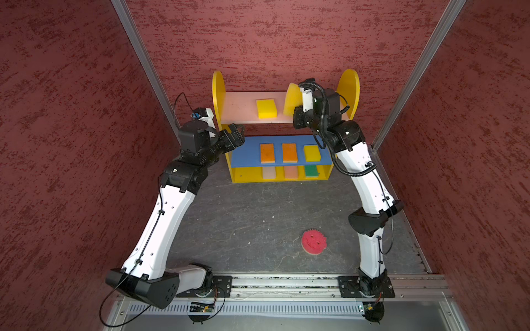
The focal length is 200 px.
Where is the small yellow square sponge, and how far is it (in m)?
(312, 154), 0.962 m
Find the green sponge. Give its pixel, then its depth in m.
(311, 170), 1.079 m
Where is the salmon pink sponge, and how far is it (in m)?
(291, 172), 1.059 m
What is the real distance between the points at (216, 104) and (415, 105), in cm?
90.8
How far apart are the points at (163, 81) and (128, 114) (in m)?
0.271
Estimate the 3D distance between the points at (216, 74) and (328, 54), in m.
0.488
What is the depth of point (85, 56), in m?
0.605
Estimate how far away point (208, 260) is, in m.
0.817
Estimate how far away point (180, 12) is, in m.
0.744
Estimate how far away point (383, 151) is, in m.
1.216
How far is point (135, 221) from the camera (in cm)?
82.5
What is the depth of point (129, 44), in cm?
79.6
